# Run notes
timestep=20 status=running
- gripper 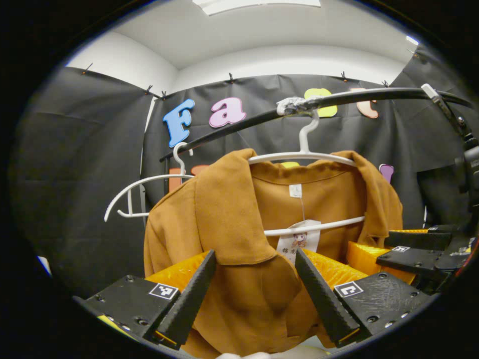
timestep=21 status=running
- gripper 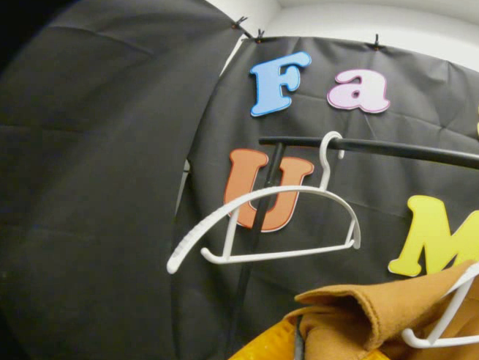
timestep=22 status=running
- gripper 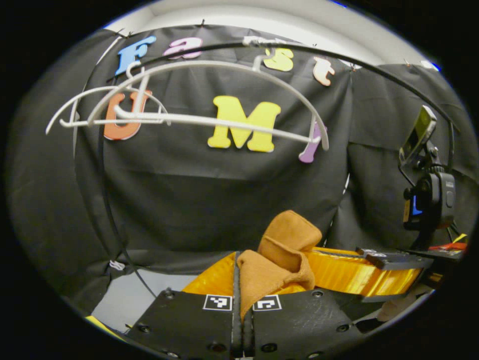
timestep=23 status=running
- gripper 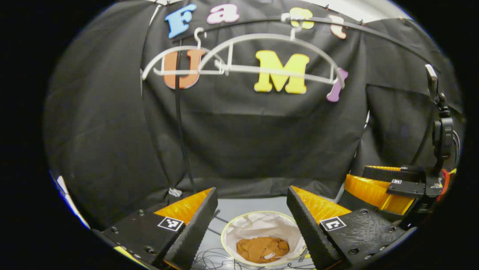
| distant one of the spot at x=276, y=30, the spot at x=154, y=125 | The spot at x=154, y=125. |
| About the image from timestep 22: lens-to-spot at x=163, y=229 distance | 79 cm. |
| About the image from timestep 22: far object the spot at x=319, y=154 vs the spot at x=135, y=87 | The spot at x=319, y=154. |
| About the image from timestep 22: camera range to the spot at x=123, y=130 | 58 cm. |
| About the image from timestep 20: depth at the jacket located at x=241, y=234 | 13 cm. |
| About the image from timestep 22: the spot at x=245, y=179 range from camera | 79 cm. |
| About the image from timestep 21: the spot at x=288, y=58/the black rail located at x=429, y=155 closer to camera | The black rail located at x=429, y=155. |
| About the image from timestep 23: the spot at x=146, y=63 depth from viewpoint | 68 cm. |
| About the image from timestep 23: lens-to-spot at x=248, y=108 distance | 81 cm. |
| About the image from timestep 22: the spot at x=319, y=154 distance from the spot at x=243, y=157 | 44 cm. |
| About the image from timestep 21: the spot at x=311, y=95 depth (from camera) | 77 cm. |
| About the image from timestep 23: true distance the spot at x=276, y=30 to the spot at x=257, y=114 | 61 cm. |
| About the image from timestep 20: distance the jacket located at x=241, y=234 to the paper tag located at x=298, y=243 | 8 cm. |
